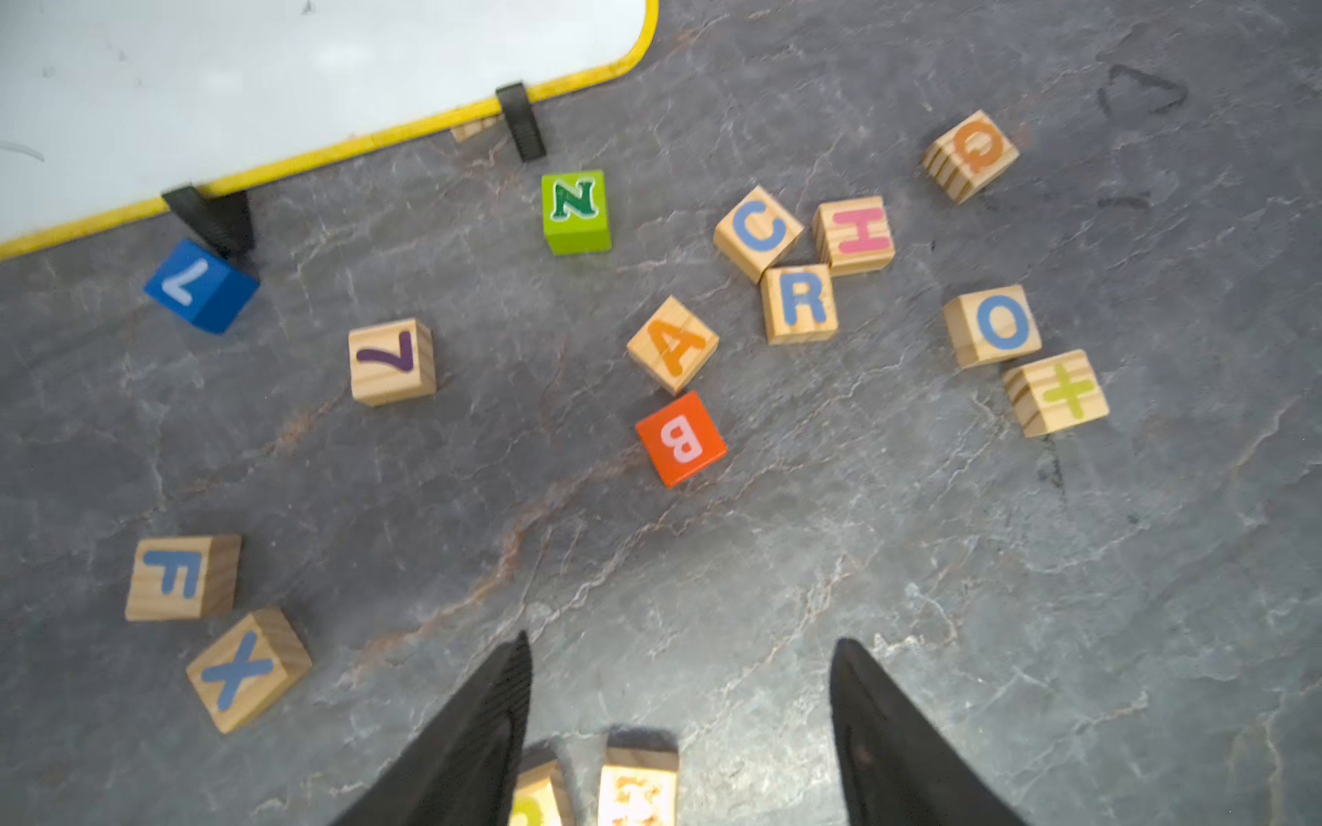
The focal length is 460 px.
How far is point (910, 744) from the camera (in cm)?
6.7
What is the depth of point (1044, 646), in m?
0.196
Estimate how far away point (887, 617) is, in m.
0.197
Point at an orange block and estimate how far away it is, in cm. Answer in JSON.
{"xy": [682, 440], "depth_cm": 19.6}
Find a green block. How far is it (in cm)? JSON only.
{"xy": [575, 219], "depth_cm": 21.1}
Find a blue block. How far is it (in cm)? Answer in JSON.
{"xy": [200, 288], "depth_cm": 20.9}
